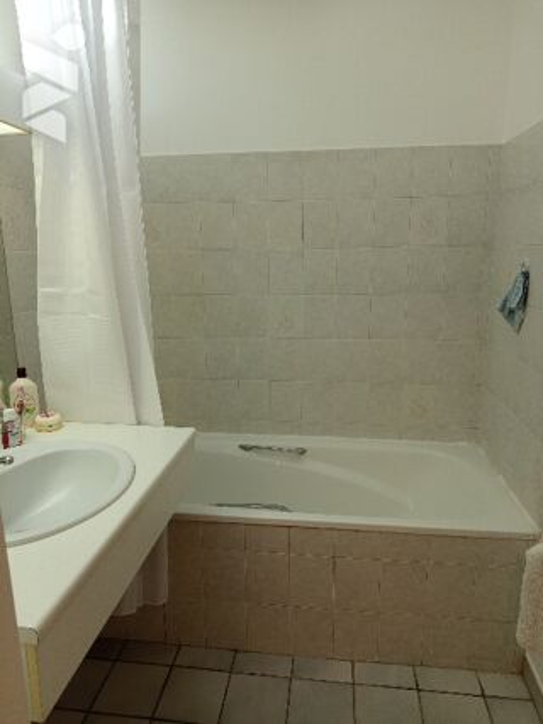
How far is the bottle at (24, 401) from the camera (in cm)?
156.5
